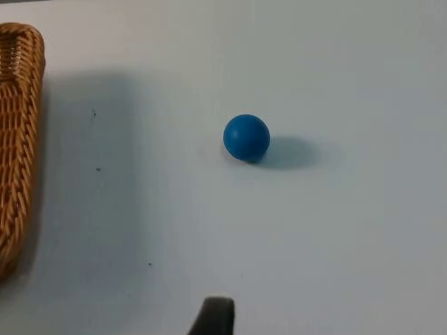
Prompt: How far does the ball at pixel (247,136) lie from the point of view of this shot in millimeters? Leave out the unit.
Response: 497

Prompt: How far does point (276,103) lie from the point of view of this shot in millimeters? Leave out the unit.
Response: 579

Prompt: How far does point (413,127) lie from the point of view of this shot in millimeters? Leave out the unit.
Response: 546

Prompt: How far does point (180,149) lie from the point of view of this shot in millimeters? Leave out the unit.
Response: 540

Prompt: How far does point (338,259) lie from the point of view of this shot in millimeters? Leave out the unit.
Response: 447

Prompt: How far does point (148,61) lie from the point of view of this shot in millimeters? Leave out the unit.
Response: 639

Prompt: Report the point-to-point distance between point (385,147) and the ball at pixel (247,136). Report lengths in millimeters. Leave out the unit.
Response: 139

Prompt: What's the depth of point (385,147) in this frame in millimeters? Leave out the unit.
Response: 529

